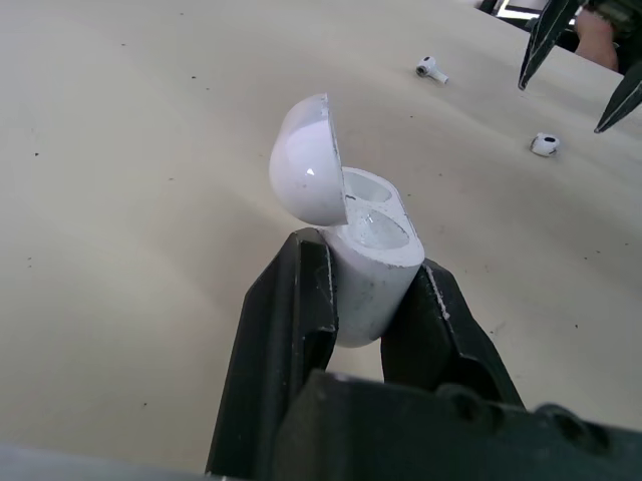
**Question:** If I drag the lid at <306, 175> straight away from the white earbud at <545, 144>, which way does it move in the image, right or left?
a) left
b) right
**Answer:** a

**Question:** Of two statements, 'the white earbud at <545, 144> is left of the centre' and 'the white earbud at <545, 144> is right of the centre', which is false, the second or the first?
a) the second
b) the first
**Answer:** b

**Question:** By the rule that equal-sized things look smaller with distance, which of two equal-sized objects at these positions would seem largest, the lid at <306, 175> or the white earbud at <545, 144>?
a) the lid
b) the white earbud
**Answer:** a

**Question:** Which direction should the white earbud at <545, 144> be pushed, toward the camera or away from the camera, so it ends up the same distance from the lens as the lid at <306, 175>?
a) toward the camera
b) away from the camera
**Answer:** a

